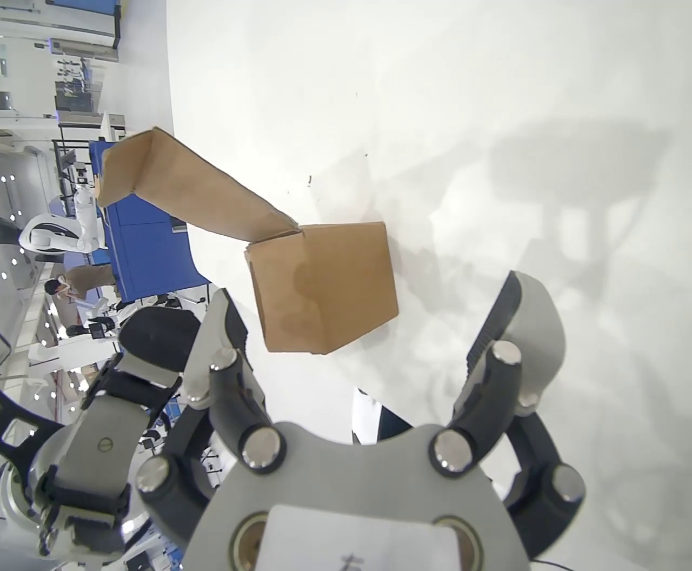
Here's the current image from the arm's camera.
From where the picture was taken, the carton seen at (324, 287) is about 16.0 centimeters away.
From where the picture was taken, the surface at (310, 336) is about 16.0 centimeters away.
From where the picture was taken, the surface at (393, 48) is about 17.3 centimeters away.
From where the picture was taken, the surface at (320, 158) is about 24.1 centimeters away.
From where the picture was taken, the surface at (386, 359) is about 23.5 centimeters away.
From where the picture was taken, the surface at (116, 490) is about 13.9 centimeters away.
